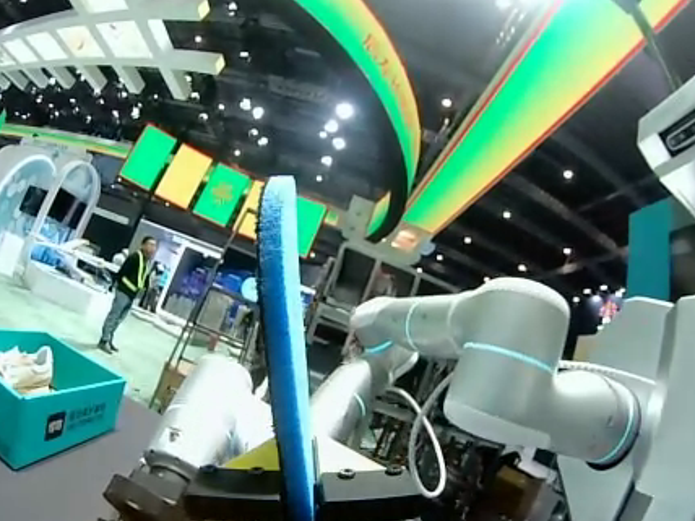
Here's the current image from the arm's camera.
Q1. How far away from the viewer does the insole at (284,377) sit?
A1. 0.07m.

Q2. Between the insole at (284,377) and the spot at pixel (59,210), what's the distance?
A2. That's roughly 6.48m.

Q3. Report the point-to-point distance between the spot at pixel (603,270) and the spot at pixel (164,481).
A3. roughly 7.91m

Q4. Find the depth of the spot at pixel (65,333).
A4. Its depth is about 3.13m.

Q5. Distance from camera: which is greater, the spot at pixel (164,481) or the spot at pixel (205,239)?
A5. The more distant is the spot at pixel (205,239).

Q6. Please report the distance between the lens and the spot at pixel (603,270).
A6. Somewhere near 5.82m.

